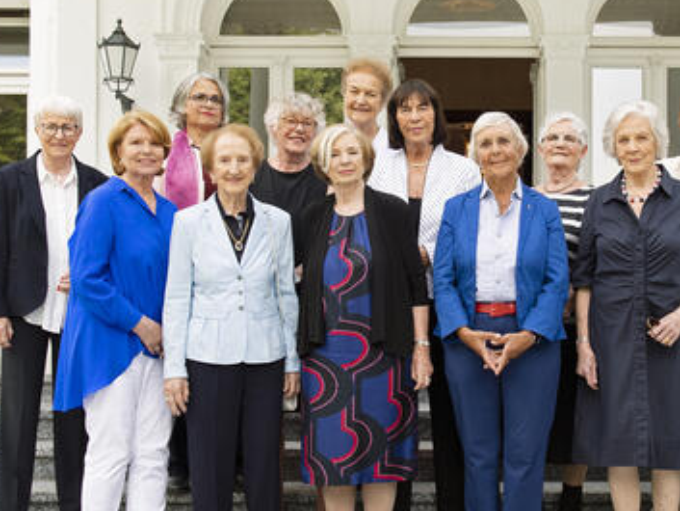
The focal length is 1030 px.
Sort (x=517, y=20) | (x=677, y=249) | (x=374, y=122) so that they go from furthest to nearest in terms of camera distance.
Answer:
(x=517, y=20), (x=374, y=122), (x=677, y=249)

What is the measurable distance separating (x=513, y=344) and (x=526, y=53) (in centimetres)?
597

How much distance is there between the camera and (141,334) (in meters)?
3.93

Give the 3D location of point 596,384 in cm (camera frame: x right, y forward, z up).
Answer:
(95, 378, -48)

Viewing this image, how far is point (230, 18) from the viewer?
9.39m

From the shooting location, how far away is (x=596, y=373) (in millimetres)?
3788

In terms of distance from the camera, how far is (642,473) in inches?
184

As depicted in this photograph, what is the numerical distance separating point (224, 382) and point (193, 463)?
1.08 feet

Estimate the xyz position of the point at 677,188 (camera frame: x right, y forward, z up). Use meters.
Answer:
(1.26, 3.77, 0.25)

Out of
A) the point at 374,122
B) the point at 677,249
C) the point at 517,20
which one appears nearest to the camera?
the point at 677,249

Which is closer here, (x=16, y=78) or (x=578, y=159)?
(x=578, y=159)

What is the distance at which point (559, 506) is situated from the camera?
4.08 meters

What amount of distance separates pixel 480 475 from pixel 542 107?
18.6 ft

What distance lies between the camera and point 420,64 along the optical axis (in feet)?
37.0

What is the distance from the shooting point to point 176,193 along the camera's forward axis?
15.5 feet

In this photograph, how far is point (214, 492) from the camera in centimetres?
389

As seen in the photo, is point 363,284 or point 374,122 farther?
point 374,122

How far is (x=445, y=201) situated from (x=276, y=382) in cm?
97

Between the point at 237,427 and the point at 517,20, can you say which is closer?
the point at 237,427

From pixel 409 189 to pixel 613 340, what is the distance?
41.9 inches

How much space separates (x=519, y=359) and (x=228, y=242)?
3.82ft

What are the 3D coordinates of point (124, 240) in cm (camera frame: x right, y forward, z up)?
(-81, 395, 6)

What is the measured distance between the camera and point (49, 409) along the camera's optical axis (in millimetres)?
5338
